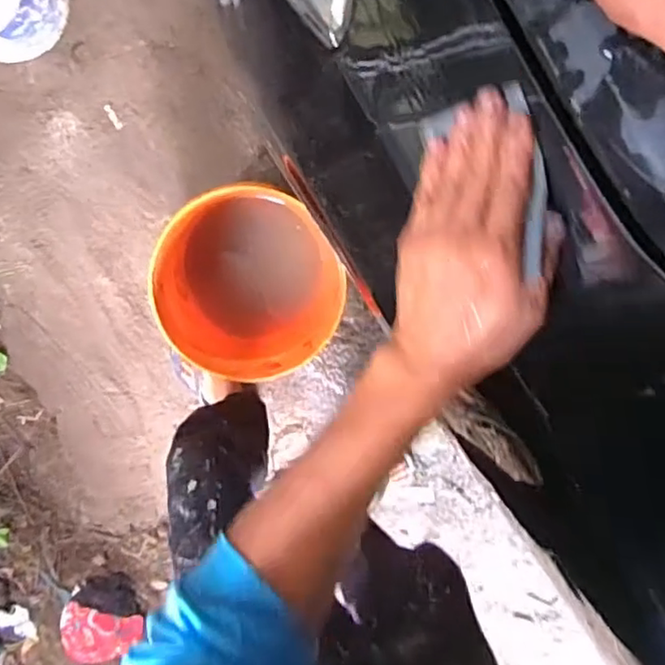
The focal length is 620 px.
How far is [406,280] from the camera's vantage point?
1.364ft

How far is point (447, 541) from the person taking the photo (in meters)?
1.444

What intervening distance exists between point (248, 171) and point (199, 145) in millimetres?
131

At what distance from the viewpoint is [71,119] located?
1.170 meters

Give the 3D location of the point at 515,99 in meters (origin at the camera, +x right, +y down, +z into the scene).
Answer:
(0.105, -0.138, 0.365)

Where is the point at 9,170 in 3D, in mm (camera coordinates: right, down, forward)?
(-669, -333, 1179)

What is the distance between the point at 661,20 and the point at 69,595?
1526 millimetres

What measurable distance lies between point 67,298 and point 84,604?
691 mm

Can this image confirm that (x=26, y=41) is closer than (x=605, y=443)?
No

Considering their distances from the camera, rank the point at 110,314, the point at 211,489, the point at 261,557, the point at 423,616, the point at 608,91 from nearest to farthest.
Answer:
the point at 608,91
the point at 261,557
the point at 211,489
the point at 423,616
the point at 110,314

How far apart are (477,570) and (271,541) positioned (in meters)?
1.224

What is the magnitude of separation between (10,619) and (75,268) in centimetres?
82.9

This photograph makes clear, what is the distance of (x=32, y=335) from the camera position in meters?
1.257

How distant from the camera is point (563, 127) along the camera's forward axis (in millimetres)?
353

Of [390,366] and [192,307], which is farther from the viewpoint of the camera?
[192,307]

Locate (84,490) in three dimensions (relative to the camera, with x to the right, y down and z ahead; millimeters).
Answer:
(-544, 337, 1331)

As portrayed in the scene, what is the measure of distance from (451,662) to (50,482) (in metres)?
0.911

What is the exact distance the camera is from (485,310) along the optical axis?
15.18 inches

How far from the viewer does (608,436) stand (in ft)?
2.210

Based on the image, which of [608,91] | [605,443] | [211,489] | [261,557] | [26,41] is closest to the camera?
[608,91]

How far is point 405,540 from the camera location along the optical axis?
142.4 cm

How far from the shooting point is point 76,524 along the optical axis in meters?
1.349

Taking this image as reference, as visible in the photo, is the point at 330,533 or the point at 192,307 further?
the point at 192,307
